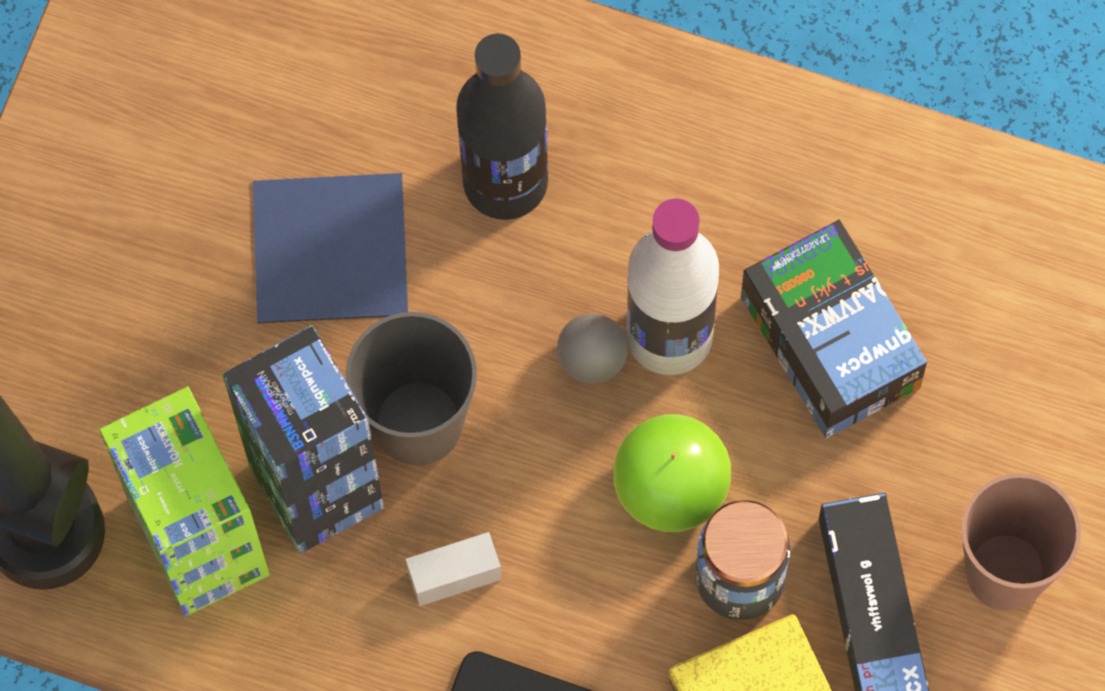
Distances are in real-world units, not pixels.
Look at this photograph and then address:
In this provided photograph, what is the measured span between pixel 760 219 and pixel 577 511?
0.810 ft

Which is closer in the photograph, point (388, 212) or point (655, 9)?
point (388, 212)

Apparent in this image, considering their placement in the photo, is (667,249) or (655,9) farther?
(655,9)

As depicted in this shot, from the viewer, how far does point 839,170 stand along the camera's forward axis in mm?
2824

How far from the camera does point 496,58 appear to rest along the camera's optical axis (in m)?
2.604

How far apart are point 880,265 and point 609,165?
203mm

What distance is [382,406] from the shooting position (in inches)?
109.03

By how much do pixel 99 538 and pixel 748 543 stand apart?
1.452 feet

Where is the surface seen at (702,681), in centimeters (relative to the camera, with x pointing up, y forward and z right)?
(-22.4, 268.5, 10.0)

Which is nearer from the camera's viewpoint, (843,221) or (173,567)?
(173,567)

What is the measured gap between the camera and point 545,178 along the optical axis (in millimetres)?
2793

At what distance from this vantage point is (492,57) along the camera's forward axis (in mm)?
2604

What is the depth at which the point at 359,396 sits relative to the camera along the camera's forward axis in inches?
106.12

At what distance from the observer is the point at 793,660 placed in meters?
2.689

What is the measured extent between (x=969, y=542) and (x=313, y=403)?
0.460 metres

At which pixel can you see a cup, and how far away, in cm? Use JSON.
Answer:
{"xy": [413, 384], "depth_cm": 277.4}

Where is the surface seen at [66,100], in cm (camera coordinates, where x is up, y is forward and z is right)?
(17.3, 284.6, -34.3)

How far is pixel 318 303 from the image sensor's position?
9.169 ft
